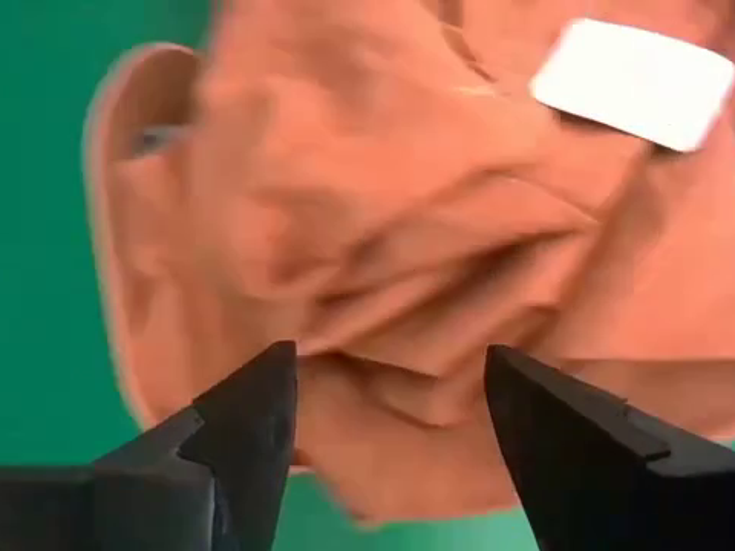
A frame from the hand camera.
What distance separates the point at (607,317) from the camera in inches? A rough figure will do.
Answer: Approx. 5 in
depth of the point at (504,39)
I need it in inches. A rough figure will do.
Answer: Approx. 7 in
Which would the camera see as farther away: the point at (13,196) or the point at (391,365)?
Answer: The point at (13,196)
Guess how far the point at (490,507) is from the lens. I need it in inches. A rough figure will do.
Answer: Approx. 6 in
